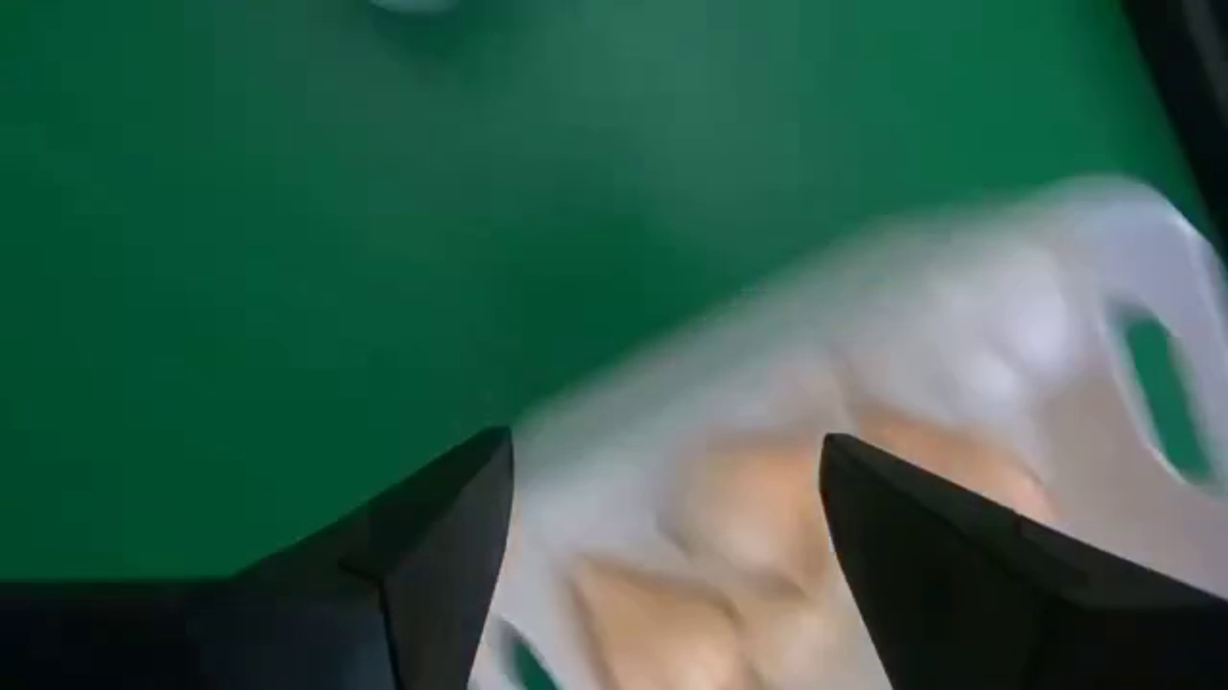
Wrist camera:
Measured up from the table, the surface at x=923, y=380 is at 1.8 inches.
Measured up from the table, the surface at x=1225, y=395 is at 3.1 inches.
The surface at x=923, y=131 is 0.0 inches above the table.
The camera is 8.2 inches above the table.
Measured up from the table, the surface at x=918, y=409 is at 1.8 inches.
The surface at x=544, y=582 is 0.8 inches above the table.
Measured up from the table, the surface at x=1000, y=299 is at 1.9 inches.
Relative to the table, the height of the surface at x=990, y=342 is 2.0 inches.
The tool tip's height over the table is 4.2 inches.
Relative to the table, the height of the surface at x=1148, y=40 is 0.0 inches.
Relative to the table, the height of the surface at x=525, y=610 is 1.3 inches.
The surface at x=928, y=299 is 1.7 inches above the table.
